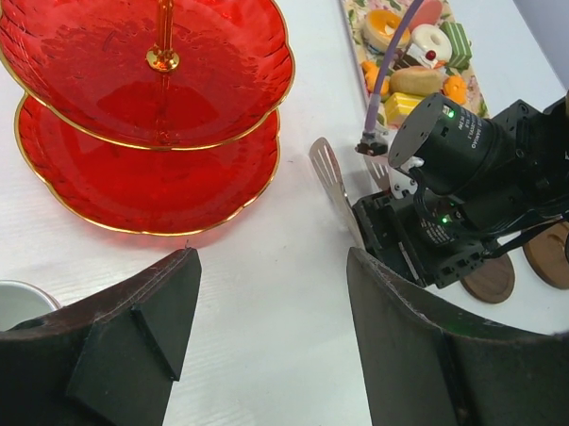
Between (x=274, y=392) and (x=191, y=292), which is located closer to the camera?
(x=191, y=292)

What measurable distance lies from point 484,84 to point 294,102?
0.356 metres

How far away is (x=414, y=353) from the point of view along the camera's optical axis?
72mm

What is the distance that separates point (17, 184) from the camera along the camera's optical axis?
0.323m

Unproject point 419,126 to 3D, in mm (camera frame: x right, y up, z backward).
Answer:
(87, 55, -236)

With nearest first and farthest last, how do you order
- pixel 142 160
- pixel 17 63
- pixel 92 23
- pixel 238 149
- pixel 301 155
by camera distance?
pixel 17 63 → pixel 92 23 → pixel 142 160 → pixel 238 149 → pixel 301 155

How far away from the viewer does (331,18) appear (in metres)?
0.534

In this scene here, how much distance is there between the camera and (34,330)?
0.210 ft

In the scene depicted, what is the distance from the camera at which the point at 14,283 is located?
0.224 m

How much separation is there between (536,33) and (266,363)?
865 mm

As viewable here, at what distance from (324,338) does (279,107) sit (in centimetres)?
26.8

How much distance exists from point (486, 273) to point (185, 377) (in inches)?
14.51

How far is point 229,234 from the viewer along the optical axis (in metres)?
0.371

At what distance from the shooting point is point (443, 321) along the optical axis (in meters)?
0.075

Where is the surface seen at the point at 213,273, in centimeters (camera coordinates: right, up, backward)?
(-6.7, -5.8, -35.3)

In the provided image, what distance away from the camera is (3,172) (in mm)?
322

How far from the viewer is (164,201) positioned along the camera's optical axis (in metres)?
0.355

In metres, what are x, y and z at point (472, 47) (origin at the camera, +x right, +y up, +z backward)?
(0.323, 0.285, -0.627)

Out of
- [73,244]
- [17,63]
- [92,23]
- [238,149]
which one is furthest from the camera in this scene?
[238,149]

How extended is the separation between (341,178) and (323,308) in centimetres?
14.5

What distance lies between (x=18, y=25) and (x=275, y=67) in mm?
173

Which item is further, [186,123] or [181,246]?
[181,246]

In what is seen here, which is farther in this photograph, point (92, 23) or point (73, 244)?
point (73, 244)
